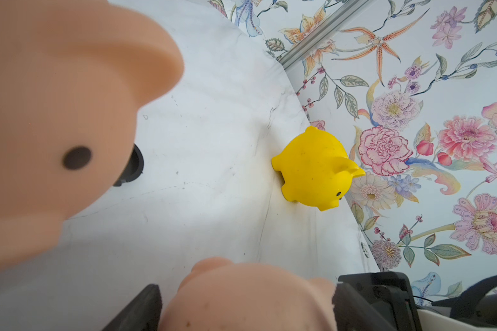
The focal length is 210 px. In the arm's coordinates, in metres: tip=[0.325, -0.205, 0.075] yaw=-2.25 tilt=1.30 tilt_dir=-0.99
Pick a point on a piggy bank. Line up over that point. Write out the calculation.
Piggy bank: pixel (315, 166)
Going straight down, the gripper lands at: (162, 316)
Gap right in the picture ≈ 0.147 m
Gap up in the picture ≈ 0.176 m
Picture right, in the arm's axes = (cos(yaw), sin(yaw)) = (cos(-2.25), sin(-2.25)) = (-0.628, -0.778)
Picture up, in the arm's axes = (-sin(yaw), cos(yaw)) = (0.778, -0.628)
Move = gap right * picture right + gap up * picture up = 0.147 * (-0.628, -0.778) + 0.176 * (0.778, -0.628) = (0.045, -0.225) m
Target = tip + move = (0.325, -0.205) + (0.045, -0.225) = (0.370, -0.430) m
Length of the move = sqrt(0.045^2 + (-0.225)^2) = 0.229 m
Lined up before the move (within 0.02 m)? 0.229 >= 0.02, so no
